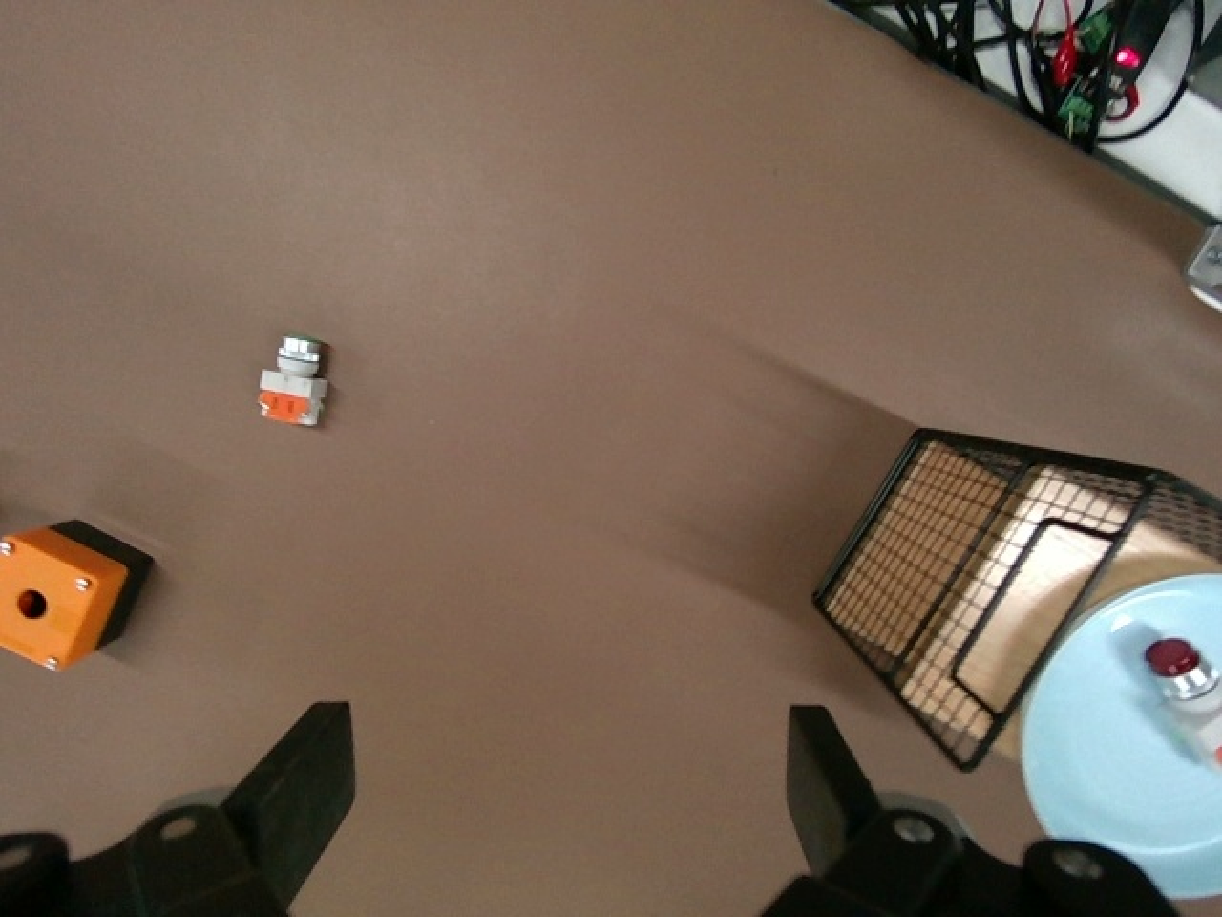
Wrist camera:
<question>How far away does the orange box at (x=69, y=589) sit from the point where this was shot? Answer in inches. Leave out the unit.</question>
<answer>20.2</answer>
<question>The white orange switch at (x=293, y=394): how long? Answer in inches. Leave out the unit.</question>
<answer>2.4</answer>
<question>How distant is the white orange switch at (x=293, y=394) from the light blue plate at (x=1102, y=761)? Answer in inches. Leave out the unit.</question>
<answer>22.3</answer>
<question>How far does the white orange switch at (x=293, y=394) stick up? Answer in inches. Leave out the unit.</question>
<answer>1.1</answer>
